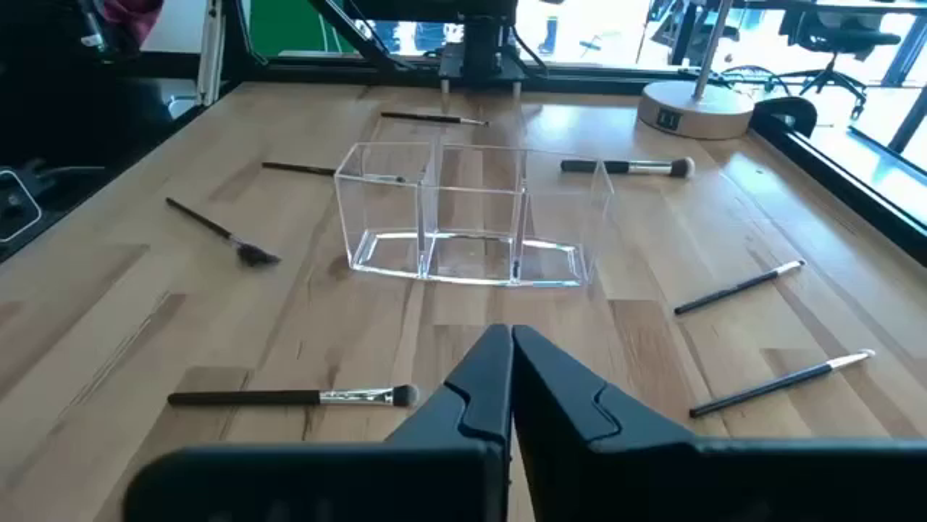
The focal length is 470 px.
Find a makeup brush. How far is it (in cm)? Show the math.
Position in the image: (400, 396)
Edge pixels: (170, 395), (419, 395)
Apparent size = 419 - 170 = 249 px
Real size ≈ 13.9 cm
Depth = focal length * real size / apparent size = 470 * 13.9 / 249 = 26.2 cm
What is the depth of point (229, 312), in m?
0.31
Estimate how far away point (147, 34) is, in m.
0.66
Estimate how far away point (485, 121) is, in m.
0.60
